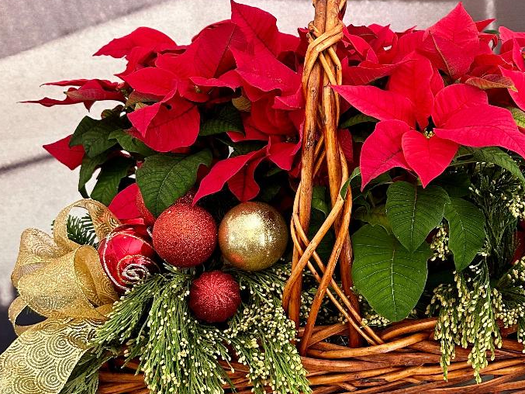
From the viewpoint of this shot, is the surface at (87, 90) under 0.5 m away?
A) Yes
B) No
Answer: B)
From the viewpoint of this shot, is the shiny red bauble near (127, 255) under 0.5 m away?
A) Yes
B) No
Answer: B)
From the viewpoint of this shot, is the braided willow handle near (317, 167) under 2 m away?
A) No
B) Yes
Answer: B)
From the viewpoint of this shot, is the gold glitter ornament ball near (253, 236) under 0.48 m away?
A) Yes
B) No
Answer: B)
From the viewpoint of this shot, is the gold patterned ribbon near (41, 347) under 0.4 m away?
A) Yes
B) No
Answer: B)
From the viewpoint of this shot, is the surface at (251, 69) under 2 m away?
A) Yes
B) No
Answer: A)
